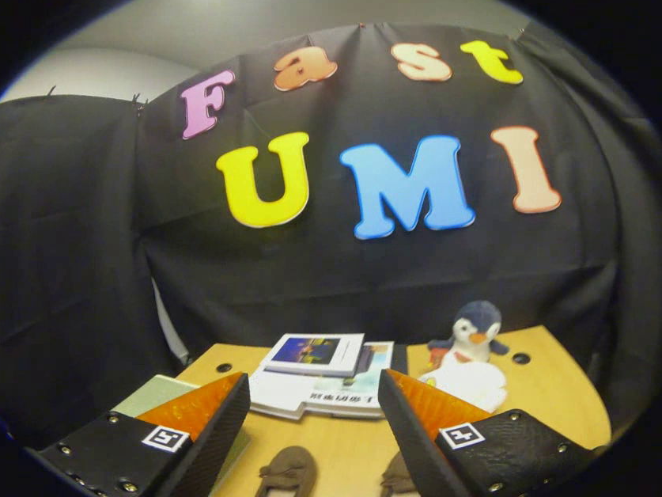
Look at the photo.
Find the real distance, not the image one, between the wooden table @ x=349, y=453 and pixel x=150, y=339. [mm]

977

What's the z-distance of pixel x=234, y=297 from the camera in mm?

860

Any idea how far the plush penguin @ x=471, y=346 is from pixel x=501, y=253 in mm?

347

For this image, determine the depth of pixel x=517, y=270. [mm]

603

How far does the plush penguin @ x=471, y=346 lie from the point of view of this shot in mm?

419

